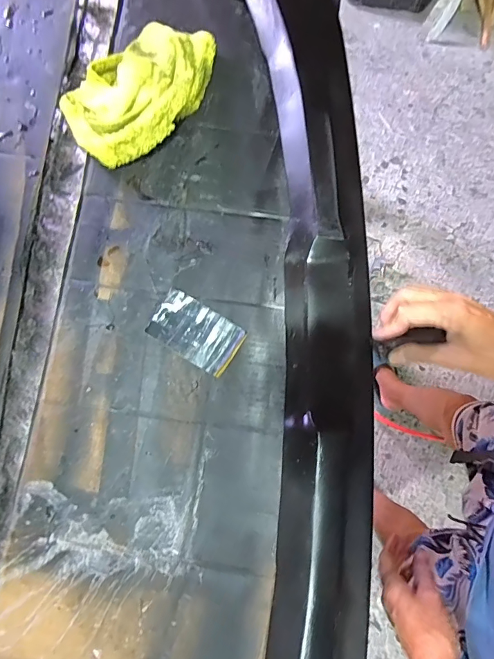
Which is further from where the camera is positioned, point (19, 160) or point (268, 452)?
point (19, 160)

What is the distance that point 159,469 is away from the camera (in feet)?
1.64

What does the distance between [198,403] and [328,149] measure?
360 mm

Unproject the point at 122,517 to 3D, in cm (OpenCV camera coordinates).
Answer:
(-14.8, 22.2, 48.6)

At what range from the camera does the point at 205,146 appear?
1.872 feet

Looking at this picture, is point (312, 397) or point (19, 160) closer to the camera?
point (312, 397)

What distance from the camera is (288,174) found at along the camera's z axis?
0.53m

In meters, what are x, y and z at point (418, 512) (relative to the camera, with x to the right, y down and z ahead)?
(0.506, 0.541, 1.214)

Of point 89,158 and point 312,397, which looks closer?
point 312,397

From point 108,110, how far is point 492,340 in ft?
1.69

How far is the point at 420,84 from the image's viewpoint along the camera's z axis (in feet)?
5.12

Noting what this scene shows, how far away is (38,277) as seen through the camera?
0.55m

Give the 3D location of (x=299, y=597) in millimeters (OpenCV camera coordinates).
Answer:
(56, 282, 433)

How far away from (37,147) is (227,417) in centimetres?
45.5

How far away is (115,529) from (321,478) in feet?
0.82

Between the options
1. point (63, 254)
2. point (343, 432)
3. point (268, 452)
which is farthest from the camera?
point (63, 254)

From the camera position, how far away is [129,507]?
0.49 metres

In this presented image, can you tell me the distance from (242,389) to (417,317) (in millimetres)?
230

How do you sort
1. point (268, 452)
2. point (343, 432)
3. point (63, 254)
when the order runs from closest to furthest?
point (343, 432) < point (268, 452) < point (63, 254)

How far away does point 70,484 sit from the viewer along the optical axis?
0.50 meters

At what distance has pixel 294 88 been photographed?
52.2cm

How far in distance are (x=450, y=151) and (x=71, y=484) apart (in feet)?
5.31

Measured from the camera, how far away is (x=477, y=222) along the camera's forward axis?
1443 millimetres
